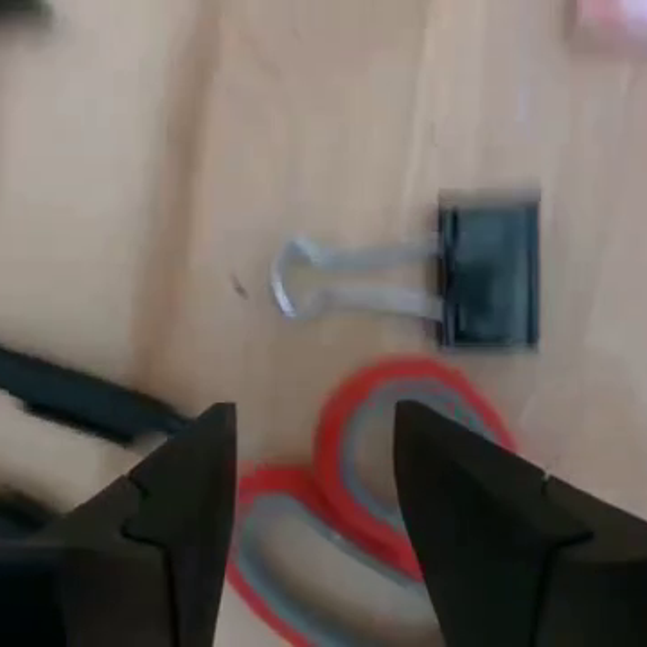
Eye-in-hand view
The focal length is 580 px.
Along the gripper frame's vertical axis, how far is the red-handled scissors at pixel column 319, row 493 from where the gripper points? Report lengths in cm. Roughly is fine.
Nudge it 3 centimeters down.
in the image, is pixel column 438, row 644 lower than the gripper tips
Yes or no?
Yes.
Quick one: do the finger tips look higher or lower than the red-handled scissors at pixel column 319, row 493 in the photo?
In the photo, the finger tips appear higher than the red-handled scissors at pixel column 319, row 493.
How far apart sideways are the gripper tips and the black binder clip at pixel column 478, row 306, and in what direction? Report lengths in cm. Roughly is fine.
From here, 4 centimeters to the right.
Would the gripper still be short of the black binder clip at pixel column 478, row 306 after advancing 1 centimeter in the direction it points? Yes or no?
yes
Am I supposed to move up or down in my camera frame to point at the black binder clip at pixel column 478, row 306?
I'd say up.
